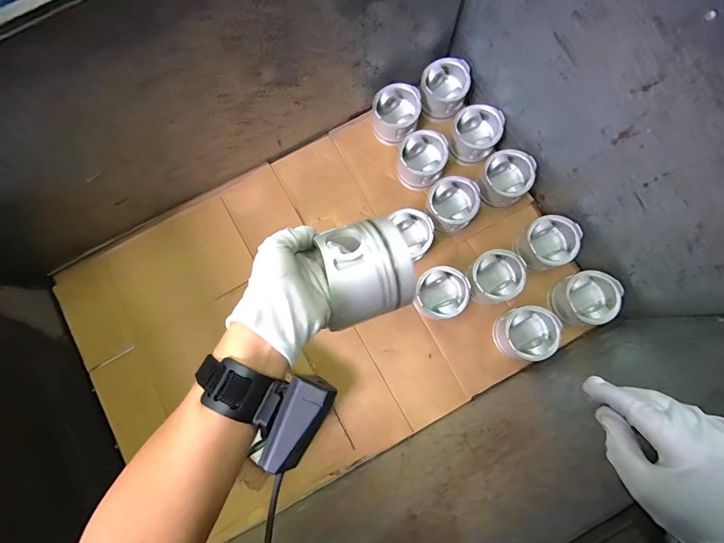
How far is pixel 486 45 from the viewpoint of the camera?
2.208 feet

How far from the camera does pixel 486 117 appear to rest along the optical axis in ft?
2.519

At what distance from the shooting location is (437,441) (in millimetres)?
623

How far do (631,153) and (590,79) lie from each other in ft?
0.409

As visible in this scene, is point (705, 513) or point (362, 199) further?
point (362, 199)

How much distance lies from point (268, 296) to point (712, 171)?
1.812 ft

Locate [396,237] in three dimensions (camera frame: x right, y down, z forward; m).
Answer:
(0.034, -0.033, 0.347)

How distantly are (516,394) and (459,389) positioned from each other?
12.2cm

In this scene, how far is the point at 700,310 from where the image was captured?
55.4 cm

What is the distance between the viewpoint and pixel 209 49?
1.688ft

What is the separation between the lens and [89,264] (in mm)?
814

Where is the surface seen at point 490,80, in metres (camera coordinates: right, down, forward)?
(0.257, -0.381, 0.712)

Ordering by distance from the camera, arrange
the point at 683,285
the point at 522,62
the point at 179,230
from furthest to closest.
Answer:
the point at 179,230 → the point at 522,62 → the point at 683,285

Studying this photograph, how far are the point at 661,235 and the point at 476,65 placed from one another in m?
0.467

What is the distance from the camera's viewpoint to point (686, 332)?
0.502 m

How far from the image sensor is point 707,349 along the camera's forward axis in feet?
1.396

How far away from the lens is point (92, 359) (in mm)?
765

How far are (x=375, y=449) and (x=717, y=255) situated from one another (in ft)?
2.100

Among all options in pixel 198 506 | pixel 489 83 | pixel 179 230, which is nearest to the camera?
pixel 198 506

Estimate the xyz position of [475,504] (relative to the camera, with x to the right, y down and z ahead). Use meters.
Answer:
(0.127, 0.259, 0.398)

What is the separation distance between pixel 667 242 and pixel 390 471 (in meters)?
0.575

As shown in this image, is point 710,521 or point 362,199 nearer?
point 710,521

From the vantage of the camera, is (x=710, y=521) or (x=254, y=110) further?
(x=254, y=110)
